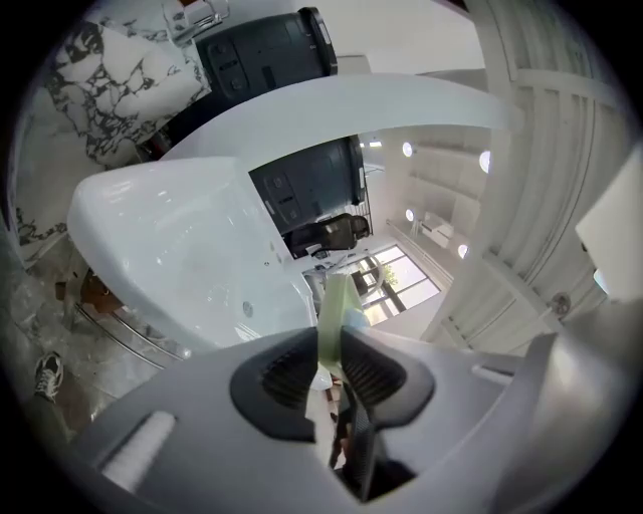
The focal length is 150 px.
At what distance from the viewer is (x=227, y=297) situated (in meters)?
0.417

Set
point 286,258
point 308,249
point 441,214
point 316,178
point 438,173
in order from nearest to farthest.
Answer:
point 286,258 → point 316,178 → point 308,249 → point 438,173 → point 441,214

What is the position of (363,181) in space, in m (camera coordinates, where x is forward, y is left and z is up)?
(0.813, -0.228, 0.440)

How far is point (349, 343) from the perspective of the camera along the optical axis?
0.096 metres

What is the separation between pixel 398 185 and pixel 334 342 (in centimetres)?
689.3

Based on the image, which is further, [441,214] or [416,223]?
[416,223]

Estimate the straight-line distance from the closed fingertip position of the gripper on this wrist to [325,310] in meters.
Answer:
0.014

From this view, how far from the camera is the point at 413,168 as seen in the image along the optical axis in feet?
16.434

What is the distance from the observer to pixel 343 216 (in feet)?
4.381

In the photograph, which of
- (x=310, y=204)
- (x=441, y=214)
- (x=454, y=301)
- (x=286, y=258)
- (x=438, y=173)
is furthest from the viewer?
(x=441, y=214)

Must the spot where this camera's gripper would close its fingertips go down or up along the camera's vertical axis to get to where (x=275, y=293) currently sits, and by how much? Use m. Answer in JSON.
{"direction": "down", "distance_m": 0.096}

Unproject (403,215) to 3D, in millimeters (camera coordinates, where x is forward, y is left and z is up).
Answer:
(6406, -3664, 1917)

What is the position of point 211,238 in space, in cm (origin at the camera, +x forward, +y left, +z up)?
(35.8, 30.6, 5.0)

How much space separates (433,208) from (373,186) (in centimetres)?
251.0

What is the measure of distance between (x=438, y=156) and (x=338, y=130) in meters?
5.775

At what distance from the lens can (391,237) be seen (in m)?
6.833

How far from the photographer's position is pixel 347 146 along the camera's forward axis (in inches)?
27.40

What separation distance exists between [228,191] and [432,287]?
649.7 centimetres

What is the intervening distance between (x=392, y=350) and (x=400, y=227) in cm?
732.1

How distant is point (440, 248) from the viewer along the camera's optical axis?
16.932 ft

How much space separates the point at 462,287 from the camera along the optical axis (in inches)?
79.41

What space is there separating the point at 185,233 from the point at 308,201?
27.58 inches

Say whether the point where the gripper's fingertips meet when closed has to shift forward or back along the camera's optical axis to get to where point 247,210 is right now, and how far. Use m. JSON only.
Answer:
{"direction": "forward", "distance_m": 0.306}

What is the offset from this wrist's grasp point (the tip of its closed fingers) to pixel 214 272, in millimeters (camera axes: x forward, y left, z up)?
(270, 322, 8)

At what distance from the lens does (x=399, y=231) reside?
6294mm

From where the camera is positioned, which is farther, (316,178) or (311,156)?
(316,178)

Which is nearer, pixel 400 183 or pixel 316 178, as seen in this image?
pixel 316 178
